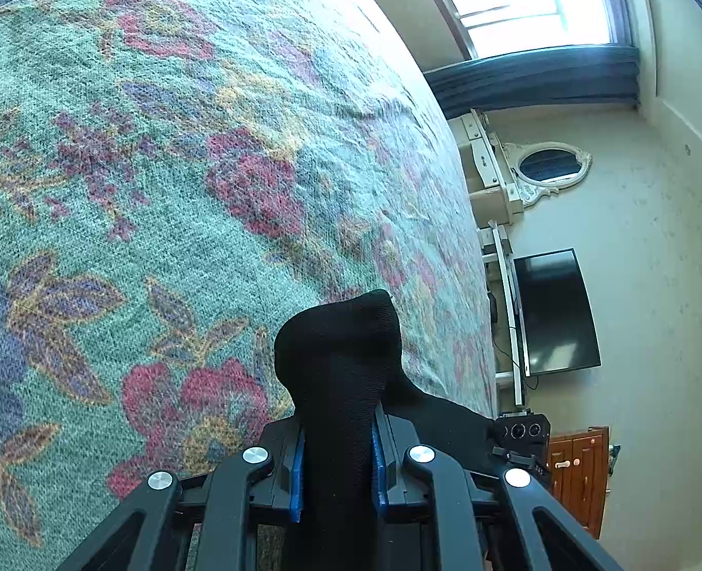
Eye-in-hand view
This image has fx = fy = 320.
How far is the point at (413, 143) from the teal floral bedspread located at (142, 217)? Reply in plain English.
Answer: Just about 50.1 cm.
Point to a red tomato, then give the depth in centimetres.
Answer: The camera can't see the red tomato from here.
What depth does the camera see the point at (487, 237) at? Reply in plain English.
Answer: Estimated at 227.1 cm.
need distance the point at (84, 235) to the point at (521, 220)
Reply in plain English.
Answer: Around 292.7 cm.
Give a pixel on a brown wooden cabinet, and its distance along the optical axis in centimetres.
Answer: (579, 475), 116.7 cm
